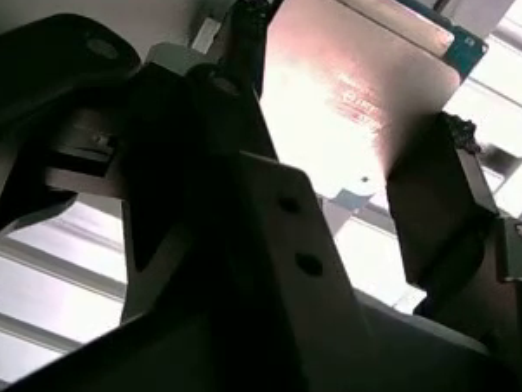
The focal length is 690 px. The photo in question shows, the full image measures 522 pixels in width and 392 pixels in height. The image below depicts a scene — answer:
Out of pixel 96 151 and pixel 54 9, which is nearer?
pixel 96 151

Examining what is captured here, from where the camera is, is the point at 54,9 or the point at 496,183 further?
the point at 496,183

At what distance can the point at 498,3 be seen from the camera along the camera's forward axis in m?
0.188

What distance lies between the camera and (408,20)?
0.139 meters

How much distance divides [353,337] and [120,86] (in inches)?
2.24

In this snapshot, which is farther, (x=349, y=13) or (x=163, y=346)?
(x=349, y=13)

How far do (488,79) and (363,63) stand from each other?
0.086 metres

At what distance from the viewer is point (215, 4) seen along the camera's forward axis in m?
0.194

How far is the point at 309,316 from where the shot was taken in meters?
0.072

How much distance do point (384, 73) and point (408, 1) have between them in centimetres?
1.6

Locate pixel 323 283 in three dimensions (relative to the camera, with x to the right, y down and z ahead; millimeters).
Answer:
(7, 10, 78)

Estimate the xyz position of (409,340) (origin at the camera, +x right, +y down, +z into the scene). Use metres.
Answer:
(0.018, 0.018, 0.085)

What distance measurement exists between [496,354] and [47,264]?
0.210m

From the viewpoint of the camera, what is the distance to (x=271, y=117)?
0.486 feet

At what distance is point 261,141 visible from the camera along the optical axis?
4.01 inches

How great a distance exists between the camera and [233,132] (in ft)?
0.331

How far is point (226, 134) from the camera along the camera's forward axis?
99mm

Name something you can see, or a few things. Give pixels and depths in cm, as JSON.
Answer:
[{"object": "cpu", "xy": [351, 94], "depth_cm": 14.6}]
